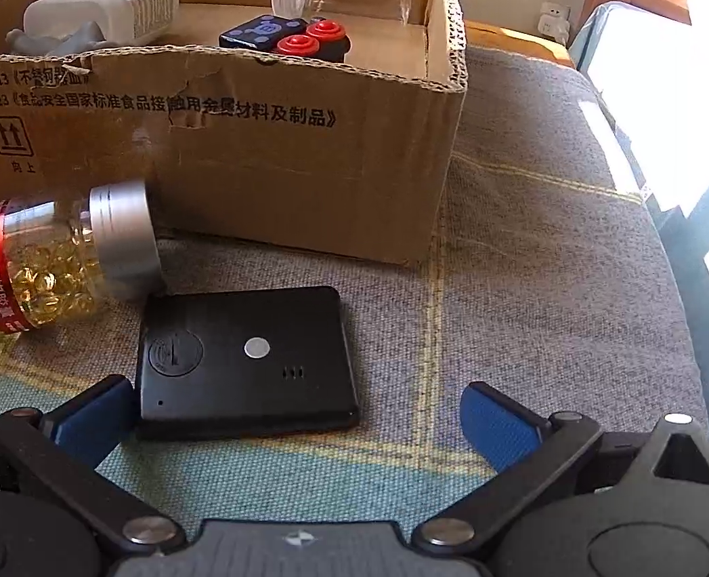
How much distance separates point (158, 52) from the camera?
5.00 inches

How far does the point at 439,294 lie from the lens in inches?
7.35

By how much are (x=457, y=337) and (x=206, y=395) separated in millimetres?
87

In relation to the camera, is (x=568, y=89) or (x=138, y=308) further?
(x=568, y=89)

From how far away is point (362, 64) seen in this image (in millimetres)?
276

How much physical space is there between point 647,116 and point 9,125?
3.085 feet

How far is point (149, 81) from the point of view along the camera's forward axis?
0.135 meters

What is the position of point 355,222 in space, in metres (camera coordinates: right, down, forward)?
(0.001, -0.022, 0.171)

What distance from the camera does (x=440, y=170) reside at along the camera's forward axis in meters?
0.151

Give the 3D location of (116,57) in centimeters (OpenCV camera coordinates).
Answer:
(-7.1, -7.0, 12.9)

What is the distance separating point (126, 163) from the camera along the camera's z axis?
0.161m

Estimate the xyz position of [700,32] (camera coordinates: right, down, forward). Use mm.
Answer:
(844, -581, 872)

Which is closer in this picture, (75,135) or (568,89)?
(75,135)

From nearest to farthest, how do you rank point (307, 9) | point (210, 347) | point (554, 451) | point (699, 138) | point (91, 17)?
point (554, 451), point (210, 347), point (91, 17), point (307, 9), point (699, 138)

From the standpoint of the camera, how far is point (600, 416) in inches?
6.30

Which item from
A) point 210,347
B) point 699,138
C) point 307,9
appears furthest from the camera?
point 699,138

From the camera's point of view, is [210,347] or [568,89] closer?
[210,347]

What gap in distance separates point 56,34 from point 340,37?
15.4cm

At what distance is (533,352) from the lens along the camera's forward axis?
0.174m

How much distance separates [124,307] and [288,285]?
60 millimetres

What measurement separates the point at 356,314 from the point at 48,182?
13.3cm

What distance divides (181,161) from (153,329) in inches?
2.24

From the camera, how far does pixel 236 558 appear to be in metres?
0.052
